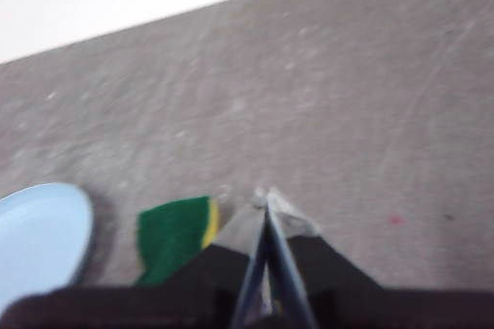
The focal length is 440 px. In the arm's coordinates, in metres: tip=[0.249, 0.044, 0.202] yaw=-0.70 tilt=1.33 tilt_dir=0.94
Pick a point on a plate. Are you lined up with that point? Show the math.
Plate: pixel (17, 241)
Going straight down, the gripper lands: below the picture
Gap right in the picture ~ -0.319 m
Gap up in the picture ~ 0.208 m
Picture right, in the arm's axes = (cos(yaw), sin(yaw)) = (cos(-0.70), sin(-0.70)) = (0.765, -0.644)
Picture up, in the arm's axes = (-sin(yaw), cos(yaw)) = (0.644, 0.765)
Move = gap right * picture right + gap up * picture up = -0.319 * (0.765, -0.644) + 0.208 * (0.644, 0.765) = (-0.110, 0.365) m
Goal = tip + move = (0.249, 0.044) + (-0.110, 0.365) = (0.139, 0.409) m
Length of the move = sqrt((-0.110)**2 + 0.365**2) = 0.381 m
Lined up (within 0.02 m)? 0.381 >= 0.02, so no
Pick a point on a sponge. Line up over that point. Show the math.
Sponge: pixel (177, 237)
Going straight down, the gripper lands: below the picture
Gap right in the picture ~ -0.125 m
Gap up in the picture ~ 0.152 m
Picture right, in the arm's axes = (cos(yaw), sin(yaw)) = (cos(-0.70), sin(-0.70)) = (0.765, -0.644)
Picture up, in the arm's axes = (-sin(yaw), cos(yaw)) = (0.644, 0.765)
Move = gap right * picture right + gap up * picture up = -0.125 * (0.765, -0.644) + 0.152 * (0.644, 0.765) = (0.002, 0.197) m
Goal = tip + move = (0.249, 0.044) + (0.002, 0.197) = (0.251, 0.241) m
Length of the move = sqrt(0.002**2 + 0.197**2) = 0.197 m
Lined up before moving (within 0.02 m)? 0.197 >= 0.02, so no
